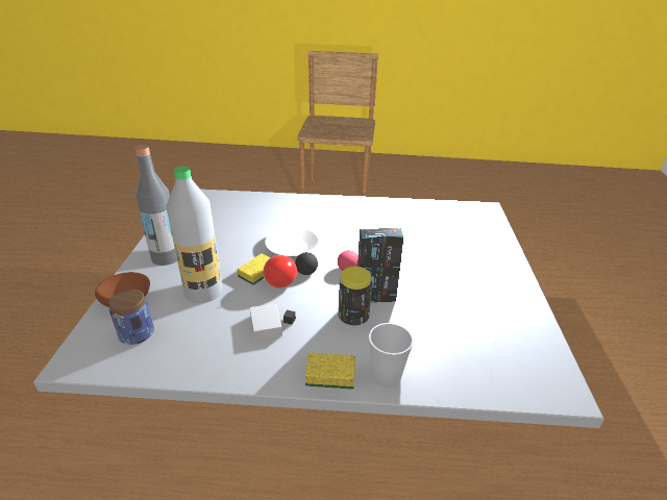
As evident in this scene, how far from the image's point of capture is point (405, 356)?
82.7 centimetres

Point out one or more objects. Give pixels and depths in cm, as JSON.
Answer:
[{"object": "box", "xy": [381, 260], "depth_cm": 101.0}, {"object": "jar", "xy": [354, 295], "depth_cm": 95.6}, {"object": "ball", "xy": [306, 264], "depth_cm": 112.1}, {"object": "bottle", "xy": [194, 239], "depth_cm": 96.9}]

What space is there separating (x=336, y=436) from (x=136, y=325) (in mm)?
928

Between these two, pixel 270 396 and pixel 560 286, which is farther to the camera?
pixel 560 286

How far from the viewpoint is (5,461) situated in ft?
4.938

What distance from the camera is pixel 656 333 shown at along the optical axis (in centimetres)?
204.8

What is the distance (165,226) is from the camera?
3.701ft

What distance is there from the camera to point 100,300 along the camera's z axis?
1.028 metres

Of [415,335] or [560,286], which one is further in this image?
[560,286]

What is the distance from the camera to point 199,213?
0.945 meters

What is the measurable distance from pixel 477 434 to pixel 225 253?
3.546 ft

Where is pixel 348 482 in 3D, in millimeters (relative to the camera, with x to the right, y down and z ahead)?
(48, 734, 1467)

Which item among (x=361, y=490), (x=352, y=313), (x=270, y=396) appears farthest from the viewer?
(x=361, y=490)

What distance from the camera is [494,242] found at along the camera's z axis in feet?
4.261

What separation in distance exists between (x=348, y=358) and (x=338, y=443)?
2.697 feet

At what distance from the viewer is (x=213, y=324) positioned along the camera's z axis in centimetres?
100.7

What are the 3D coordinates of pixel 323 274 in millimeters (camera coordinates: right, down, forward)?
(-25, 61, 1162)

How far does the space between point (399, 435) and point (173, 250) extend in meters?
0.999
